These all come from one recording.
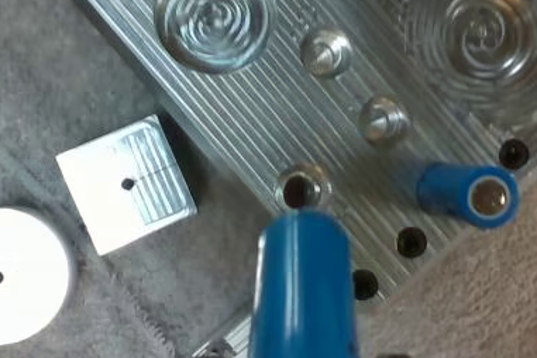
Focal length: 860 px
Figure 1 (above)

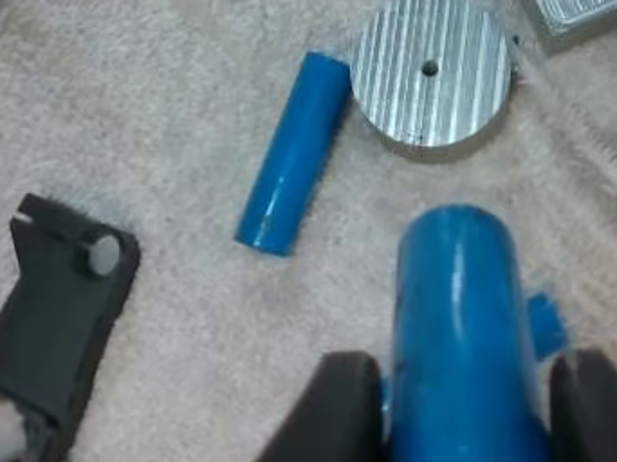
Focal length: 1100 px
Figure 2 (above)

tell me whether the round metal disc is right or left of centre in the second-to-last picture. Left
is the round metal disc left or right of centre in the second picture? Right
